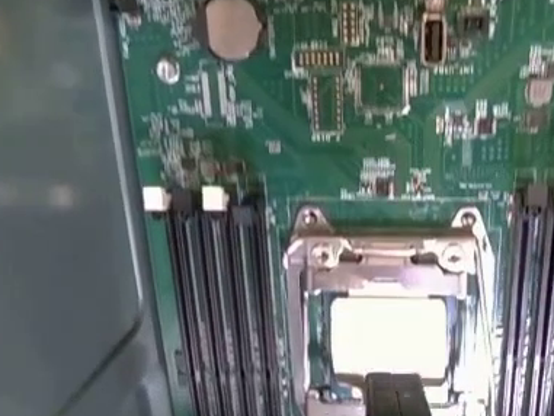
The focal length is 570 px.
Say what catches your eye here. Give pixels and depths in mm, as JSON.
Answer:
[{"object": "cpu", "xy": [388, 338], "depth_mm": 209}]

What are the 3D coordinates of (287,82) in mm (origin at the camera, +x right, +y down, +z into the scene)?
(4, -43, 195)

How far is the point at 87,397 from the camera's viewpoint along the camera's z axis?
7.53 inches

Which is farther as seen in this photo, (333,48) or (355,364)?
(355,364)

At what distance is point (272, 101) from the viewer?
198 mm

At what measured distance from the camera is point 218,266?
222 millimetres

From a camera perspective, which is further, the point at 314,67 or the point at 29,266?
the point at 314,67

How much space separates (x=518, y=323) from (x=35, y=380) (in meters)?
0.159

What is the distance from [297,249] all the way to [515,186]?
8.1 centimetres

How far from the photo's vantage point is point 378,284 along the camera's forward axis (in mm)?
204

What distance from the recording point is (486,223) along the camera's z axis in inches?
7.68

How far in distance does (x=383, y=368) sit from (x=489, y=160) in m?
0.088

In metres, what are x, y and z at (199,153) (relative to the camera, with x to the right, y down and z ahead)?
(-0.027, -0.020, 0.210)

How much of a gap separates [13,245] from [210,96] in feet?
0.264

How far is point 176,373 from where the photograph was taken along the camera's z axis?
24.4cm

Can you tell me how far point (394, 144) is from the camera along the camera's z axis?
0.194 meters

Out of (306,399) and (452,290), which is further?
(306,399)

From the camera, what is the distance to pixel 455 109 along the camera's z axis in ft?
0.608
